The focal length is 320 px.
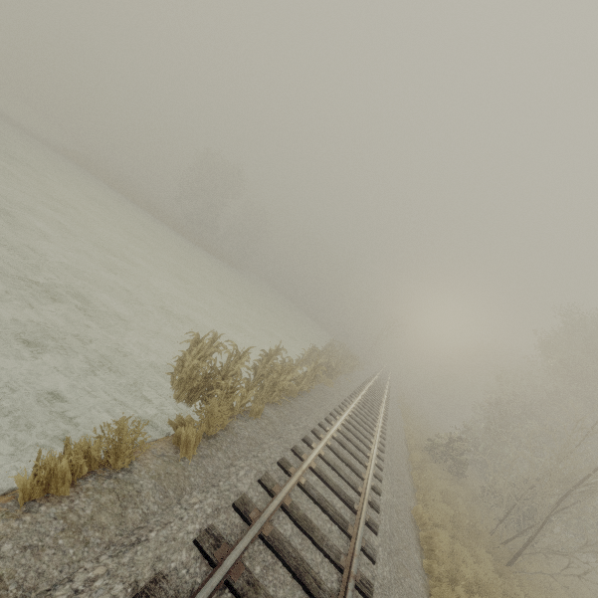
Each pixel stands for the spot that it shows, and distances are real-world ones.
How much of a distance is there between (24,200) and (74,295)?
767 centimetres

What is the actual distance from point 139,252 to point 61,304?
11.8 meters

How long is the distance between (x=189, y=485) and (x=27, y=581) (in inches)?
89.6

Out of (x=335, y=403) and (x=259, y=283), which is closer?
(x=335, y=403)

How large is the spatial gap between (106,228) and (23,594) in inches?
783

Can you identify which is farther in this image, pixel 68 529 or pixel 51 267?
pixel 51 267

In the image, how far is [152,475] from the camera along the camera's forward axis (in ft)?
15.0

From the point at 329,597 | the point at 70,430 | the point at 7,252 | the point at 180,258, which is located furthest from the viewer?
the point at 180,258

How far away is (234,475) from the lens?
5.58 meters

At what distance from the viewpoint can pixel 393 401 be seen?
29737 millimetres

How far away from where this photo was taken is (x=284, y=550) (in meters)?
4.67

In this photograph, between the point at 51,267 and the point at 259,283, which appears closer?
the point at 51,267

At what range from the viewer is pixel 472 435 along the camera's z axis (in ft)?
78.7

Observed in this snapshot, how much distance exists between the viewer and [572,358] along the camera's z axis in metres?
23.2

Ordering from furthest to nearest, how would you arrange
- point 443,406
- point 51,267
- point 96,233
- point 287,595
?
point 443,406 > point 96,233 > point 51,267 > point 287,595

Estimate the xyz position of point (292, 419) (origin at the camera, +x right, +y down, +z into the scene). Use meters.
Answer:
(-0.23, 3.72, 9.82)

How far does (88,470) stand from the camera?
13.6 feet
